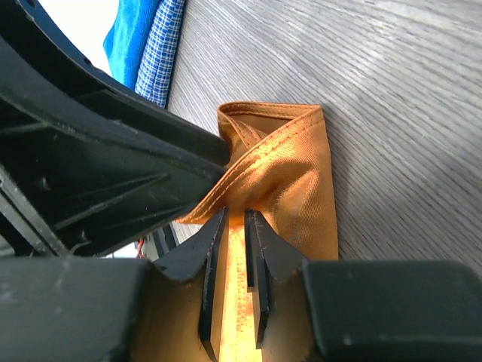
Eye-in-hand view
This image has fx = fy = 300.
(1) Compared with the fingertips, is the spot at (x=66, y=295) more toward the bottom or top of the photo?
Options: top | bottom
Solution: bottom
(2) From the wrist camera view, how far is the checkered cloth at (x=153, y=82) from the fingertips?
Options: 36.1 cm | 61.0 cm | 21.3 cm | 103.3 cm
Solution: 21.3 cm
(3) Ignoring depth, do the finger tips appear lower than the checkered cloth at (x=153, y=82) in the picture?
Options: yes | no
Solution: yes
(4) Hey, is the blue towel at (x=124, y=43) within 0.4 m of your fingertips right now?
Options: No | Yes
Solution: Yes
